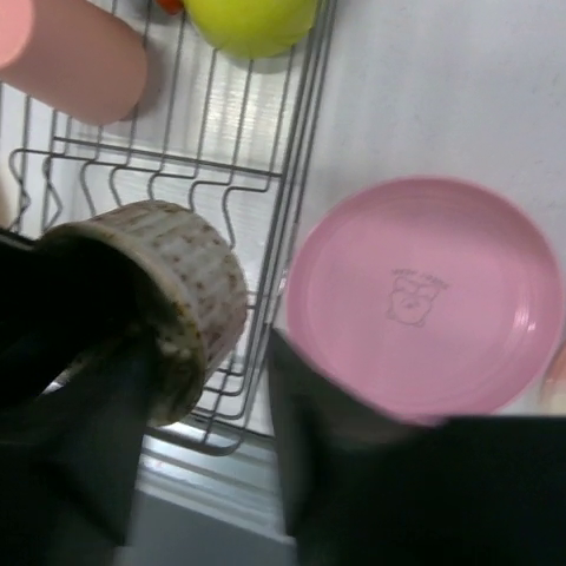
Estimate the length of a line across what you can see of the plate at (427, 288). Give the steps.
Physical span ≈ 19.8 cm
Edges: (313, 230), (547, 363)
Apparent span = √((547 - 313)² + (363 - 230)²) = 269 px
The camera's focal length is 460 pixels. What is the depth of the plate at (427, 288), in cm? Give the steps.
Distance from the camera = focal length × physical span / apparent span = 460 × 19.8 / 269 = 33.9 cm
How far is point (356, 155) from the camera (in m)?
0.366
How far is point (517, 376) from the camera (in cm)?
34.6
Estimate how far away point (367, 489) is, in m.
0.047
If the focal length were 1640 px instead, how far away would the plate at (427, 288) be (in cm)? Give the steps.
Distance from the camera = focal length × physical span / apparent span = 1640 × 19.8 / 269 = 120.7 cm
